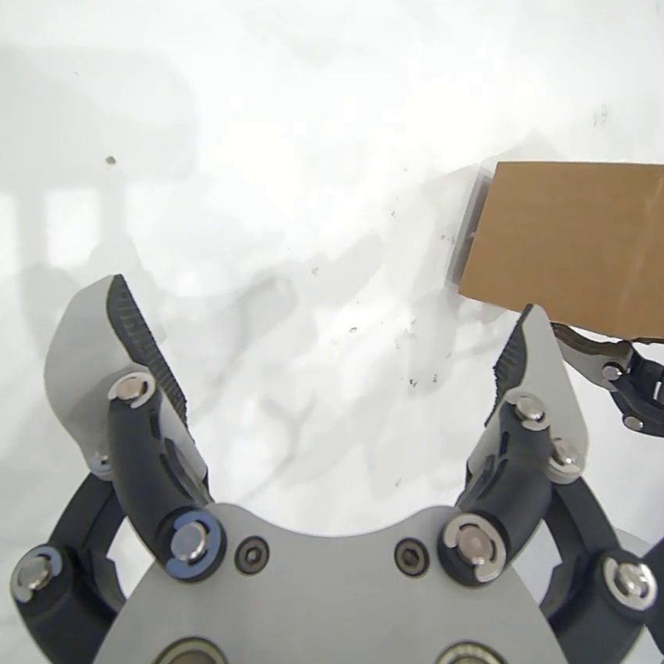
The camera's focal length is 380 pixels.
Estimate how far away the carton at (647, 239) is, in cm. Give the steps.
True size ≈ 7.8 cm
Endpoints: (647, 164), (648, 341)
Size in the image = √((648 - 647)² + (341 - 164)²) = 177 px
Distance from the camera = focal length · true size / size in the image = 380 · 7.8 / 177 = 16.7 cm
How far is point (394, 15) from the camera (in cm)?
16.8
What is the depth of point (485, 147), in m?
0.221
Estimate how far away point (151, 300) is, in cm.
14.1
